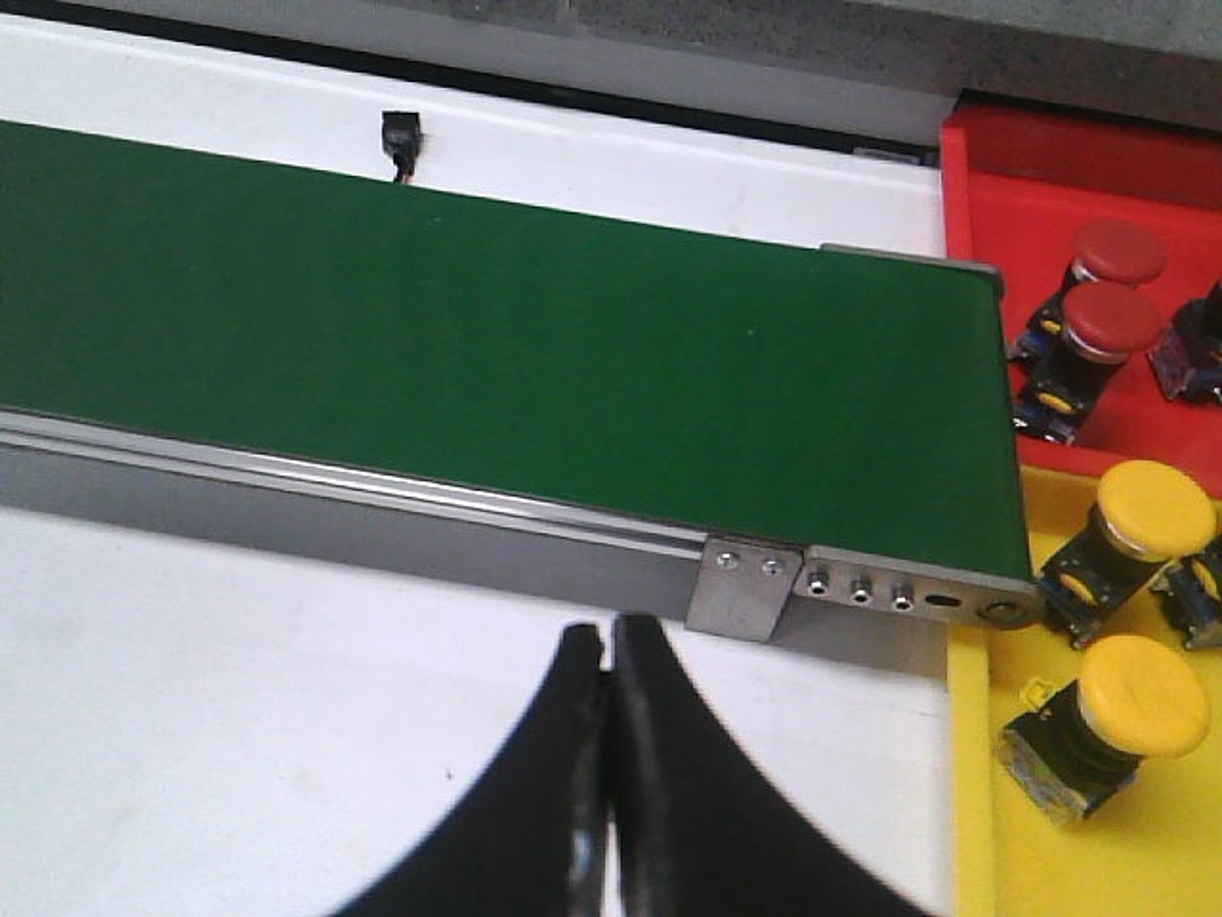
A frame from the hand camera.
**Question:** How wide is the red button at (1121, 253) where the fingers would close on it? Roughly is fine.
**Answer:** 4 cm

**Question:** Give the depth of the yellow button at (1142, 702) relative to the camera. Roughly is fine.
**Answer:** 28 cm

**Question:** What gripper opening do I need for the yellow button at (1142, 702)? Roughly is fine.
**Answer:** 4 cm

